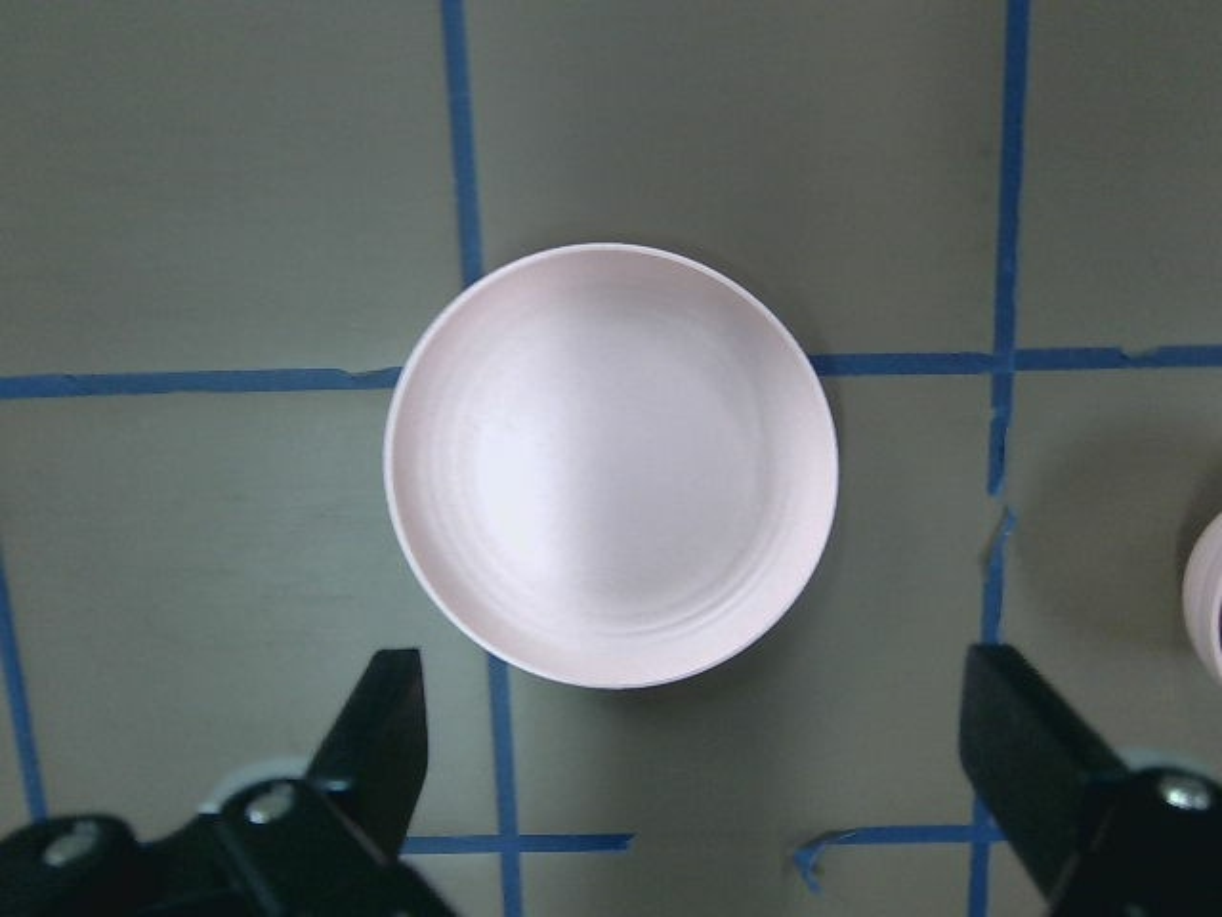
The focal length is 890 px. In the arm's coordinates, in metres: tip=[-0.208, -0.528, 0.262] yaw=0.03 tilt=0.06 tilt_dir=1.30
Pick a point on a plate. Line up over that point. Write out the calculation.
Plate: pixel (608, 459)
Where the gripper would land: (654, 459)
Offset right in the picture ~ -0.022 m
Offset up in the picture ~ 0.001 m
Picture right, in the arm's axes = (cos(yaw), sin(yaw)) = (cos(0.03), sin(0.03)) = (1.000, 0.030)
Picture up, in the arm's axes = (-sin(yaw), cos(yaw)) = (-0.030, 1.000)
Move = offset right * picture right + offset up * picture up = -0.022 * (1.000, 0.030) + 0.001 * (-0.030, 1.000) = (-0.022, 0.000) m
Goal = tip + move = (-0.208, -0.528) + (-0.022, 0.000) = (-0.230, -0.528) m
Distance to move = sqrt((-0.022)**2 + 0.000**2) = 0.022 m
Lined up already (within 0.02 m)? 0.022 >= 0.02, so no
